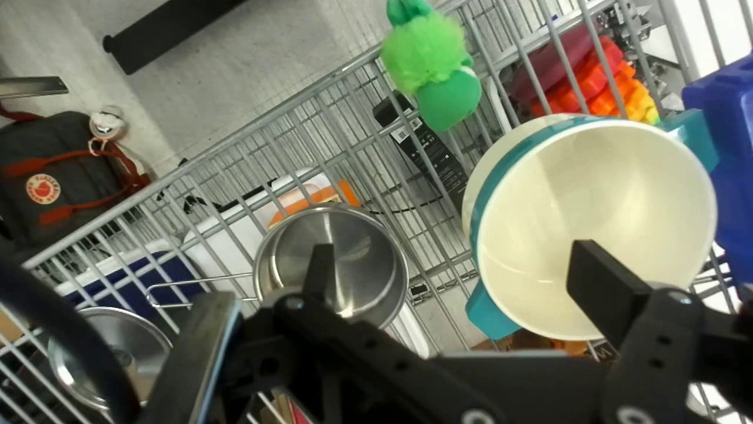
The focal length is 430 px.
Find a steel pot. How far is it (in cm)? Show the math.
Pixel: (367, 250)
Edge pixels: (260, 242), (408, 276)
Apparent size = √((408 − 260)² + (276 − 242)²) = 152 px
Actual size ≈ 10.1 cm
Distance = focal length × actual size ÷ apparent size = 430 × 10.1 ÷ 152 = 28.6 cm
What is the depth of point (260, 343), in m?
0.111
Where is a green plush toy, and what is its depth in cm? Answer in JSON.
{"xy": [432, 65], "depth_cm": 25.0}
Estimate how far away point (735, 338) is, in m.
0.110
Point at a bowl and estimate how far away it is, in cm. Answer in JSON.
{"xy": [588, 188], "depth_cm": 28.6}
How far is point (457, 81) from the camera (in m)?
0.255
